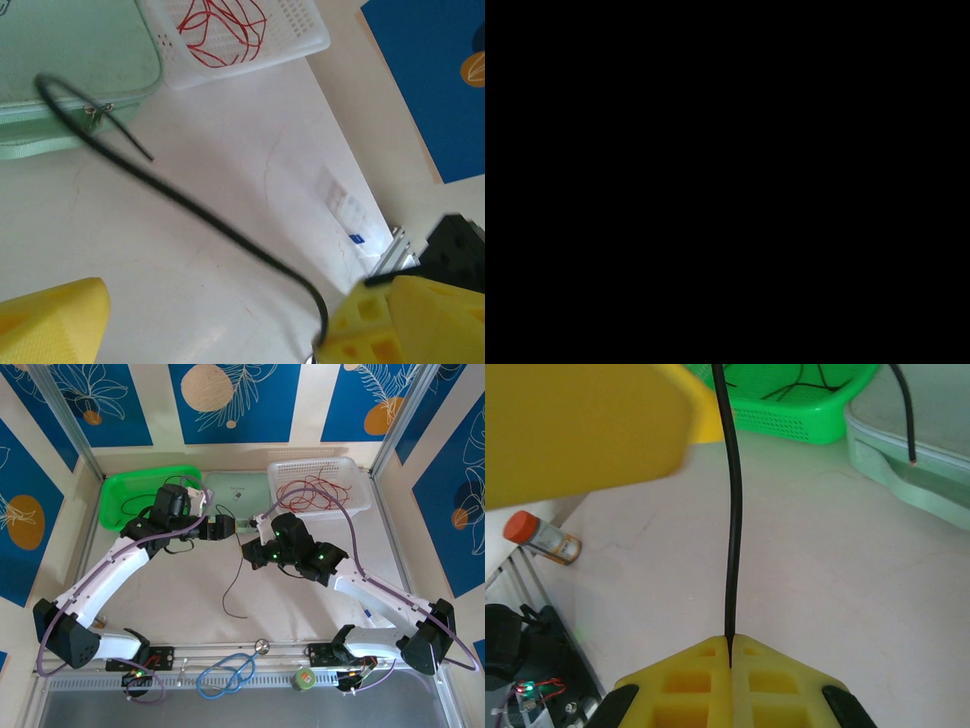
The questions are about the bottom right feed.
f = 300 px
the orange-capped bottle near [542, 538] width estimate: 51 mm
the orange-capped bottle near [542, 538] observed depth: 473 mm
